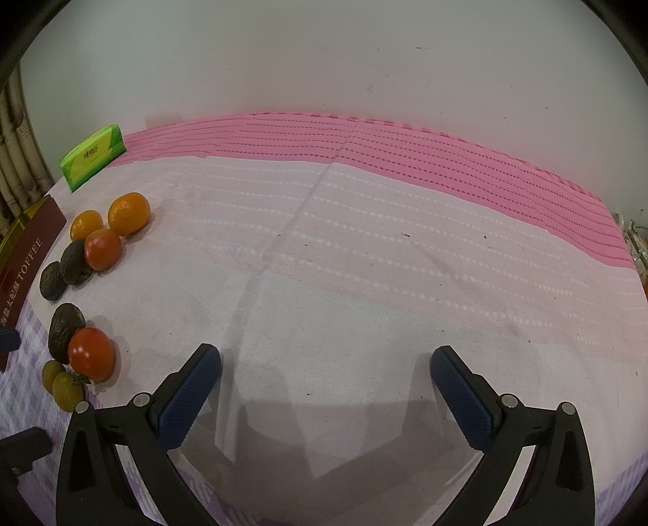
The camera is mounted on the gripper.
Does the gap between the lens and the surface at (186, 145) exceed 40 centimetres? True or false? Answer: False.
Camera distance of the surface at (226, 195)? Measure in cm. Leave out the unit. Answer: 18.7
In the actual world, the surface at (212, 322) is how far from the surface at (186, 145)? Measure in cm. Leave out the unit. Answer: 27.5
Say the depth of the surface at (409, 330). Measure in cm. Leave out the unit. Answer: 11.9
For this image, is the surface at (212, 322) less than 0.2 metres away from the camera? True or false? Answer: True.
